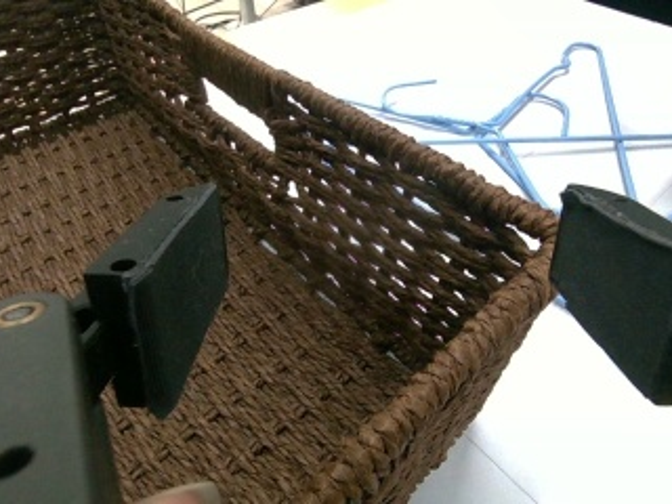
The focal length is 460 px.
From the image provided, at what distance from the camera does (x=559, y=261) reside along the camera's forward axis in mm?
101

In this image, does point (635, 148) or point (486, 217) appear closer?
point (486, 217)

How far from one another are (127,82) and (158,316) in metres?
0.36

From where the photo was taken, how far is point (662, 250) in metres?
0.07

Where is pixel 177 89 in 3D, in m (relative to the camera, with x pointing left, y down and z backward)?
(0.100, -0.103, -0.293)

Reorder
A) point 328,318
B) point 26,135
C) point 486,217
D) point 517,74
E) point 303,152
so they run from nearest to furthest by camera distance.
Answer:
1. point 486,217
2. point 303,152
3. point 328,318
4. point 26,135
5. point 517,74

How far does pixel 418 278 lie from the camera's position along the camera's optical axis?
183 millimetres

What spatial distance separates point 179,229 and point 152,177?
26.5cm

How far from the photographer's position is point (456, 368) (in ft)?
0.32

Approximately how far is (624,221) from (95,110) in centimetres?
40.1

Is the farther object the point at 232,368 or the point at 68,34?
the point at 68,34

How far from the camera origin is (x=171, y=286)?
0.268 ft

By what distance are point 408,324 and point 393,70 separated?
31.5 centimetres

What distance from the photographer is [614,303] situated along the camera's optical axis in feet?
0.27

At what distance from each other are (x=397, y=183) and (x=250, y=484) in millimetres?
137

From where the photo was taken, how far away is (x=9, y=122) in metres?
0.35

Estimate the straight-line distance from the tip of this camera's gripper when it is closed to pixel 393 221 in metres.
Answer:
0.07

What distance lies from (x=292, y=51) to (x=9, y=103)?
0.826ft

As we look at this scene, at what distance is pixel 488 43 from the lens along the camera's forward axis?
479 mm

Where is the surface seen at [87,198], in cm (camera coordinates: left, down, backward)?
(16.6, -3.6, -31.4)

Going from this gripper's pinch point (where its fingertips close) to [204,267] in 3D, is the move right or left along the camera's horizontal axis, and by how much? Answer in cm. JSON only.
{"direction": "left", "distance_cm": 3.8}

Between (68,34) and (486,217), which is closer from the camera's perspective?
(486,217)

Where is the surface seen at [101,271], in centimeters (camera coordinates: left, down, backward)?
(3.6, 0.3, -7.2)

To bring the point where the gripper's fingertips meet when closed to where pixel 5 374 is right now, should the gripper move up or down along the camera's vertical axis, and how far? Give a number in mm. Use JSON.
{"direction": "down", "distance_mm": 20}

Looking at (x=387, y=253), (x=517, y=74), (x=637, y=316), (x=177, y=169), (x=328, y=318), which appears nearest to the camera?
(x=637, y=316)

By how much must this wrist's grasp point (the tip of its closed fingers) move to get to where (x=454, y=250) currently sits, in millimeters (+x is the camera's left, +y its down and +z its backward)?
(-32, 4, -54)

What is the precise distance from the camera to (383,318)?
22.4cm
